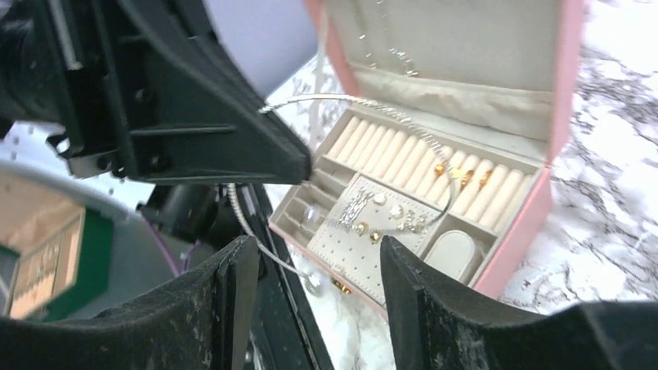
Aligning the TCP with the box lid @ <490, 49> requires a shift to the right.
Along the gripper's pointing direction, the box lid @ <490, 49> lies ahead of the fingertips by 16.4 cm.
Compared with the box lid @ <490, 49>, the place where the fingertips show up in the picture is lower.
